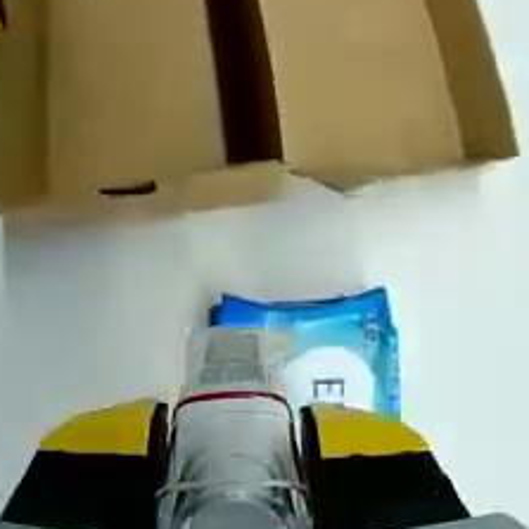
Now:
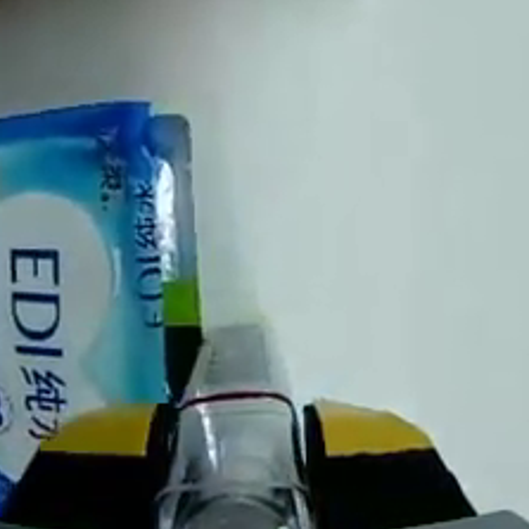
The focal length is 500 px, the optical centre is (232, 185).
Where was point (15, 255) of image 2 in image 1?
[316, 382]
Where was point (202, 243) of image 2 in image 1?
[401, 362]
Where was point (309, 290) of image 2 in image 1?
[457, 383]
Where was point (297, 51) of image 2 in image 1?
[451, 245]
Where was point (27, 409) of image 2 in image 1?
hidden
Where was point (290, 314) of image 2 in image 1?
[447, 398]
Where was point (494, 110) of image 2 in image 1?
out of view
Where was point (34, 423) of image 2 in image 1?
hidden
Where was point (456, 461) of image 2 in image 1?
out of view
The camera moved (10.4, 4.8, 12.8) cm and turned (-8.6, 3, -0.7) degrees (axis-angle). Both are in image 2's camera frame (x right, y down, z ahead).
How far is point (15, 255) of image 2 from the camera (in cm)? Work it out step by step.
Same point in image 1: (316, 382)
Lens distortion: too large to triangulate
Depth by eye: about 15.3 cm
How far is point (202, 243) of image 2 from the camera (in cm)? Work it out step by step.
Same point in image 1: (401, 362)
Lens distortion: too large to triangulate
Depth by eye: about 19.1 cm
